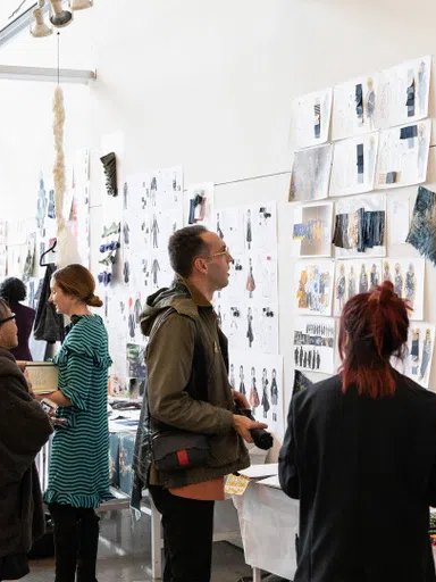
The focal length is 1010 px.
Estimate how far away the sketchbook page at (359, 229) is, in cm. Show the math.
Opposite edges: (359, 195), (359, 255)
Physical span ~ 28.5 cm
Span in the image = 255 - 195 = 60 px
Distance = focal length * physical span / span in the image = 1010 * 28.5 / 60 = 479.8 cm
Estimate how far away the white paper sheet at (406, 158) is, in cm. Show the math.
Opposite edges: (403, 125), (402, 186)
Physical span ~ 27.2 cm
Span in the image = sqrt((403 - 402)**2 + (186 - 125)**2) = 61 px
Distance = focal length * physical span / span in the image = 1010 * 27.2 / 61 = 450.4 cm
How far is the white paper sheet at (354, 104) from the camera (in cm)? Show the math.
Opposite edges: (354, 79), (354, 135)
Physical span ~ 27.0 cm
Span in the image = 135 - 79 = 56 px
Distance = focal length * physical span / span in the image = 1010 * 27.0 / 56 = 487.0 cm
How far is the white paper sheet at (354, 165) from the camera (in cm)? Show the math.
Opposite edges: (356, 136), (351, 195)
Physical span ~ 27.9 cm
Span in the image = sqrt((356 - 351)**2 + (195 - 136)**2) = 59 px
Distance = focal length * physical span / span in the image = 1010 * 27.9 / 59 = 477.6 cm
